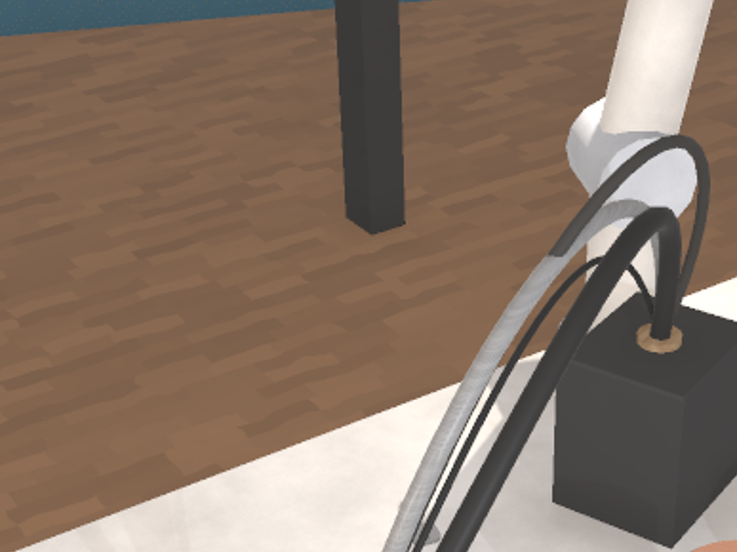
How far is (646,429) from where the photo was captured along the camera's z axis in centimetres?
88.9

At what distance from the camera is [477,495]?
2.251ft

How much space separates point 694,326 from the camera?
93.5 centimetres

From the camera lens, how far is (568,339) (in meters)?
0.716

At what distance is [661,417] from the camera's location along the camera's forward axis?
2.882 ft

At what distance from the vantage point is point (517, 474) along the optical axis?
3.269 ft

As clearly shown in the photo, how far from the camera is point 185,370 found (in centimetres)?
230.9

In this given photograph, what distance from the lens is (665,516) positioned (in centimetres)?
90.8
